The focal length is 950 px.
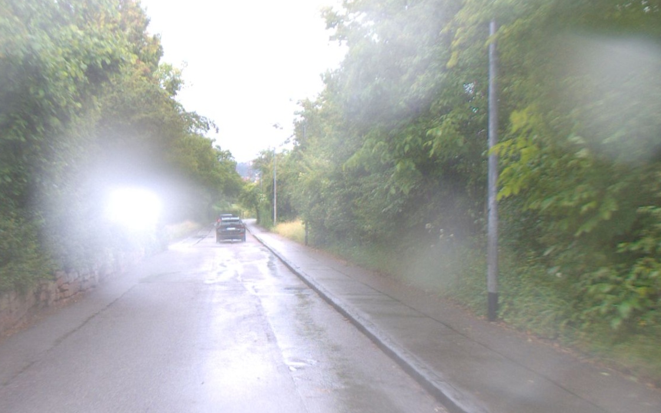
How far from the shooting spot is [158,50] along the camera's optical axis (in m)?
26.5

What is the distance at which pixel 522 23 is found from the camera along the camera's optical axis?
1018cm

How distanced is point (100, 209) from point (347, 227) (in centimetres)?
1158

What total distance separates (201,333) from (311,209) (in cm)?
2451

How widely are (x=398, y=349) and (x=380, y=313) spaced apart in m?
3.87

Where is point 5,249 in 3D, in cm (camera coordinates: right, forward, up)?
(-416, 1189, -52)

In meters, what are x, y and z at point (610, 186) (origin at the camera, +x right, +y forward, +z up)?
(2.93, 10.24, 0.19)

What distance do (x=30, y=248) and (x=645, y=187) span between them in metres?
8.43

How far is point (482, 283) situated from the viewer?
13.8 m

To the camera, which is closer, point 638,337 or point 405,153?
point 638,337

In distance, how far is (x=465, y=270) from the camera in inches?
602

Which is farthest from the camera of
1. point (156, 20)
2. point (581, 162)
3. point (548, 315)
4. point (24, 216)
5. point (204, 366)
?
point (156, 20)

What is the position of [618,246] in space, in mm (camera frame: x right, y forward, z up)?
(3230, 11005, -430)

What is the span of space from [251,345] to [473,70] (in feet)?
17.2

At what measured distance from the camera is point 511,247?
13.2 meters

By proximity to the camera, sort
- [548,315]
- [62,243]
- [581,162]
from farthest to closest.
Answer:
[62,243] > [548,315] > [581,162]

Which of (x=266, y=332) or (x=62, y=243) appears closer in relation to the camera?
(x=266, y=332)

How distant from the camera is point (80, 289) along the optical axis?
1805 cm

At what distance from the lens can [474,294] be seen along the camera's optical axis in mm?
14185

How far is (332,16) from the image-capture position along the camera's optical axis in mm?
18035

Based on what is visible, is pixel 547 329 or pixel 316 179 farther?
pixel 316 179

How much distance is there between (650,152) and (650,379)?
6.37 ft

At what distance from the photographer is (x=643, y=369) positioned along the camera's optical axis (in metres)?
8.40
